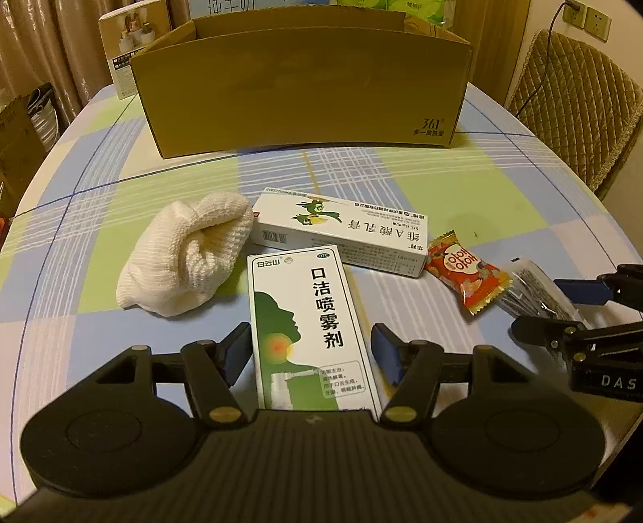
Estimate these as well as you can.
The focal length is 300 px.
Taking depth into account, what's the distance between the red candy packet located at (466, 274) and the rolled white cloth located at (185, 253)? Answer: 0.175 metres
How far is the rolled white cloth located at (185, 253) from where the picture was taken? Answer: 0.161 metres
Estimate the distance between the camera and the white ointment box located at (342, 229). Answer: 0.194 metres
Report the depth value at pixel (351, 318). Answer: 0.143 metres
